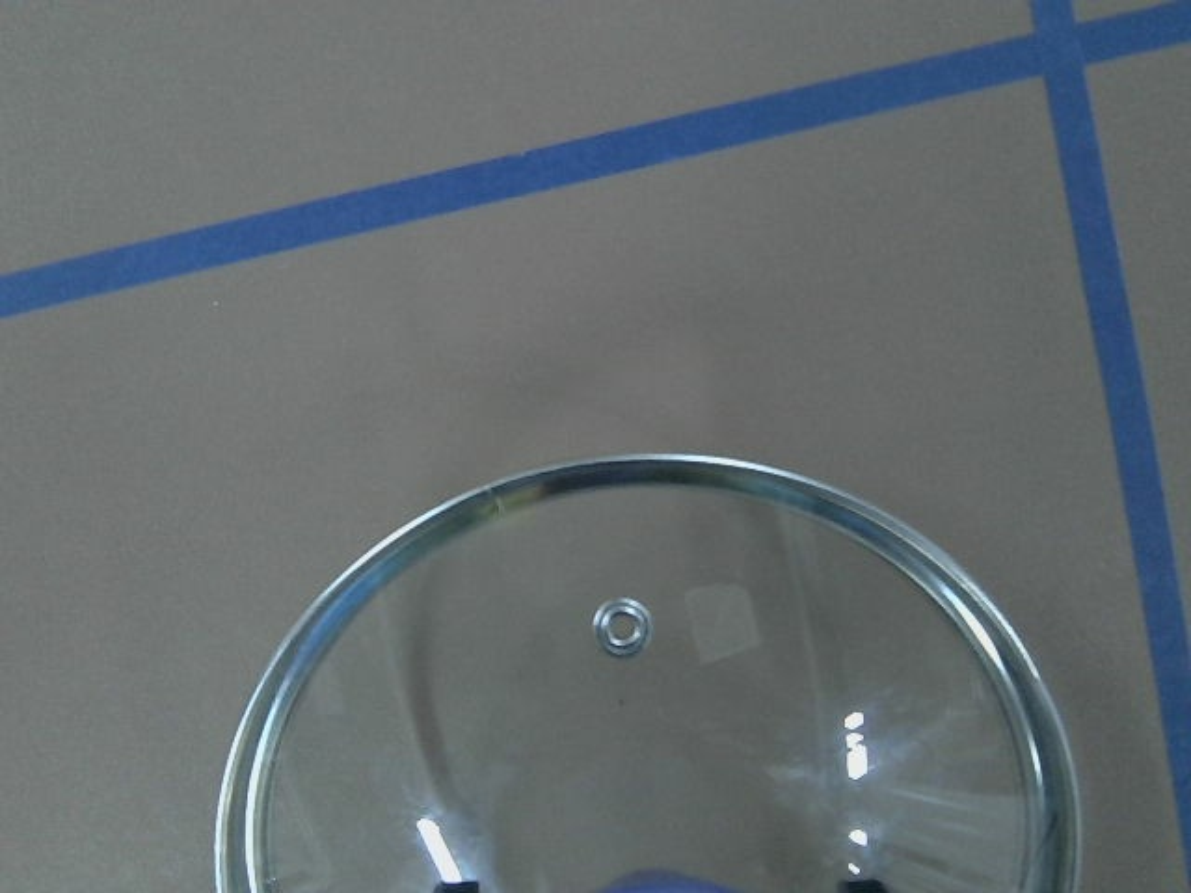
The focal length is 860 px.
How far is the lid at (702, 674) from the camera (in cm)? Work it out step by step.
True size ≈ 16.9 cm
Edges: (265, 674), (1035, 674)
Size in the image = 1035 − 265 = 770 px
Distance = focal length × true size ÷ size in the image = 860 × 16.9 ÷ 770 = 18.9 cm
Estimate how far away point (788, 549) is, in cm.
20.6
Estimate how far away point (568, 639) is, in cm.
21.0
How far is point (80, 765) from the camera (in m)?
0.22
